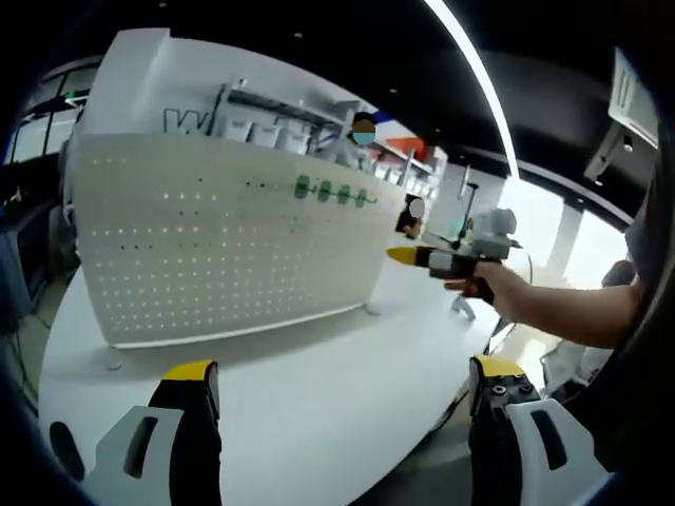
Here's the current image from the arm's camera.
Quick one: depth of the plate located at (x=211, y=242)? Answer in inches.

12.6 in.

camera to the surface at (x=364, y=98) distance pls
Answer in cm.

293.2 cm.

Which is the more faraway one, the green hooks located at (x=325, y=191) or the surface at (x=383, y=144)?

The surface at (x=383, y=144).

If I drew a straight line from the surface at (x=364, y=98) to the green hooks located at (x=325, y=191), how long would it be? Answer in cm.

351.7 cm.

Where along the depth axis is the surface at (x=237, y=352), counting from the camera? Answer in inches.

14.9 in.

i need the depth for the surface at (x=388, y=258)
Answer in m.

1.217 m.

